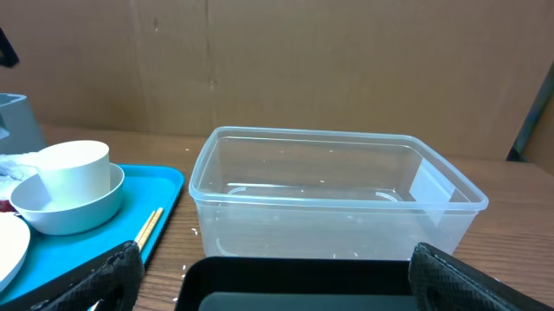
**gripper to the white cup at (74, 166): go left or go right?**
left

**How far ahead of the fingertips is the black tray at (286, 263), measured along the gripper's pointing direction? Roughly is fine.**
0.13 metres

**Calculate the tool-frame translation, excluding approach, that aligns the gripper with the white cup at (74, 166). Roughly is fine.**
left: 0.22 metres / down: 0.07 metres

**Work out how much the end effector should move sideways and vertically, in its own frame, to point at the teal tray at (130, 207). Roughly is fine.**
left: 0.20 metres / down: 0.16 metres

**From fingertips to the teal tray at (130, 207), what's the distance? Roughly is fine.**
0.36 metres

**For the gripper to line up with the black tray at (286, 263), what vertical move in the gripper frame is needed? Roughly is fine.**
down: 0.14 metres

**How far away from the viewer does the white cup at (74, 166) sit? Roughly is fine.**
0.31 metres

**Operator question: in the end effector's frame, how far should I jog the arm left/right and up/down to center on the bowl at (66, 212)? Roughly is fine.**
left: 0.23 metres / down: 0.11 metres

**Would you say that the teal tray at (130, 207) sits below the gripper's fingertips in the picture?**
no

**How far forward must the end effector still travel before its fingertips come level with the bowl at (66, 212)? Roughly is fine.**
0.18 metres

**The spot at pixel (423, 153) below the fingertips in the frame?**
no

